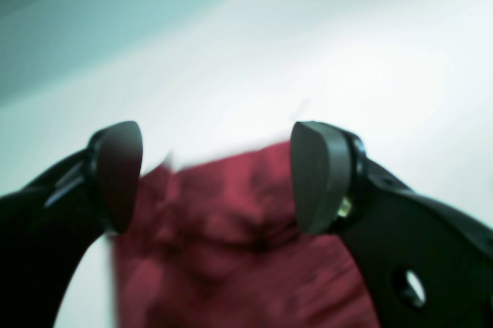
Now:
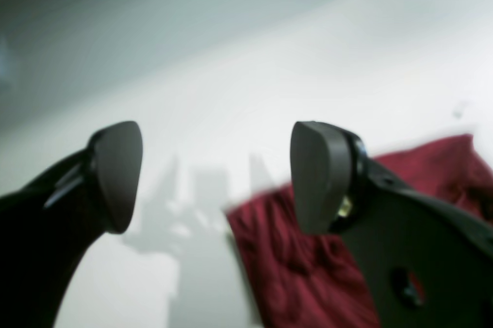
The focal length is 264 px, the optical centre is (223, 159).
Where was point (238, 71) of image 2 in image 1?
[110, 75]
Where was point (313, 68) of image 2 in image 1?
[178, 69]
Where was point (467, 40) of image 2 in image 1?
[306, 40]
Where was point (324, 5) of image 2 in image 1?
[190, 7]
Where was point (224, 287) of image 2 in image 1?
[89, 287]
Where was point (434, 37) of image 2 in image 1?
[280, 37]
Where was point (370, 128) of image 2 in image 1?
[223, 125]
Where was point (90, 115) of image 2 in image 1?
out of view
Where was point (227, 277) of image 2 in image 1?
[92, 277]
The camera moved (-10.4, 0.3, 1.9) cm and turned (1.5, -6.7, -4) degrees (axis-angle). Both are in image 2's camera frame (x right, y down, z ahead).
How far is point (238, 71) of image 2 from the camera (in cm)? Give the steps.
Match in image 1: (110, 75)
Lens distortion: small
Without the rotation = (110, 75) rotated by (-1.5, 6.7, 4) degrees = (151, 79)
Shift in x = 151 - 238 = -87 px
Pixels from centre = 151 - 223 = -72 px
Depth = (focal length × move right - pixels from centre × move ahead) / shift = (264 × (-10.4) - (-72) × 1.9) / (-87) = (-2745.6 - (-136.8)) / (-87) = -2608.8 / (-87) = 30.0 cm
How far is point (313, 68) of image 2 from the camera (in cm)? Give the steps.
Match in image 1: (178, 69)
Lens distortion: small
Without the rotation = (178, 69) rotated by (-1.5, 6.7, 4) degrees = (216, 76)
Shift in x = 216 - 313 = -97 px
Pixels from centre = 216 - 223 = -7 px
Depth = (focal length × move right - pixels from centre × move ahead) / shift = (264 × (-10.4) - (-7) × 1.9) / (-97) = (-2745.6 - (-13.3)) / (-97) = -2732.3 / (-97) = 28.2 cm
